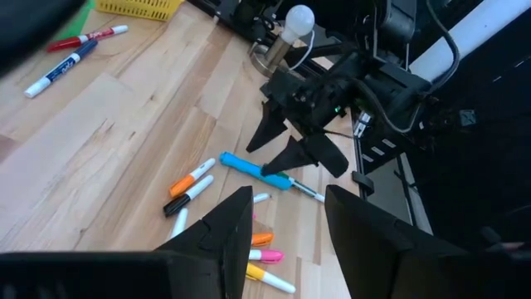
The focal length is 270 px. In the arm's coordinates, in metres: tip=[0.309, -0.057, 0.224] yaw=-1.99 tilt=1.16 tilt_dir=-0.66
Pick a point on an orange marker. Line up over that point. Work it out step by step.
Orange marker: at (181, 185)
Spot straight below the gripper: below the picture
Gap right in the picture ≈ -0.017 m
Gap up in the picture ≈ 0.138 m
Picture right, in the arm's axes = (cos(yaw), sin(yaw)) = (cos(-1.99), sin(-1.99)) = (-0.407, -0.913)
Picture up, in the arm's axes = (-sin(yaw), cos(yaw)) = (0.913, -0.407)
Move = gap right * picture right + gap up * picture up = -0.017 * (-0.407, -0.913) + 0.138 * (0.913, -0.407) = (0.133, -0.041) m
Goal = tip + move = (0.309, -0.057) + (0.133, -0.041) = (0.442, -0.098) m
Length of the move = sqrt(0.133^2 + (-0.041)^2) = 0.139 m
Already lined up (within 0.02 m)? 0.139 >= 0.02, so no
